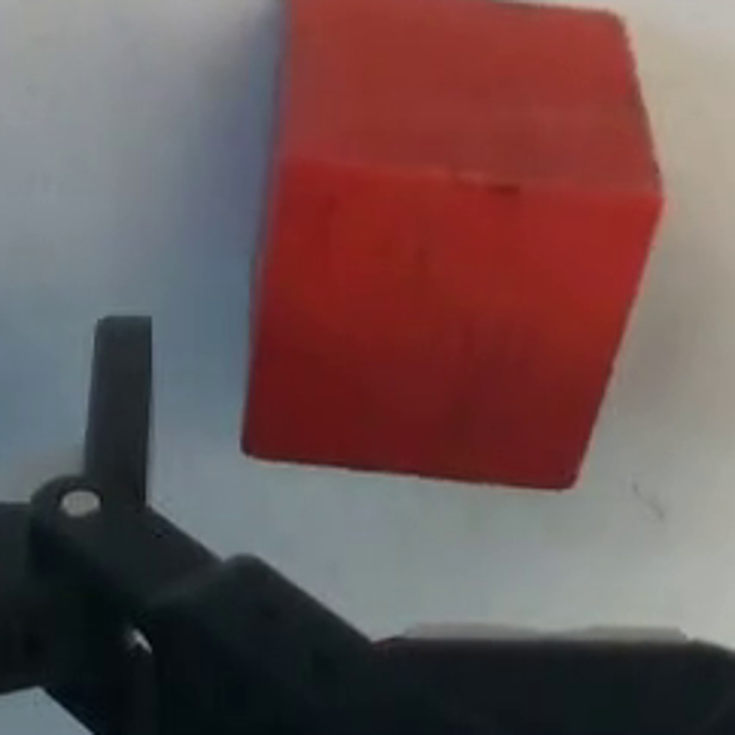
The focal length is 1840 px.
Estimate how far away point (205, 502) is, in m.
0.335
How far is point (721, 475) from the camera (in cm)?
32.7
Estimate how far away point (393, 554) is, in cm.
34.2
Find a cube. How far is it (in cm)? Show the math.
Pixel: (454, 223)
Edges: (265, 216), (648, 259)
Apparent size = sqrt((648 - 265)^2 + (259 - 216)^2) = 385 px
Real size: about 4.9 cm
Distance from the camera = focal length * real size / apparent size = 1840 * 4.9 / 385 = 23.4 cm
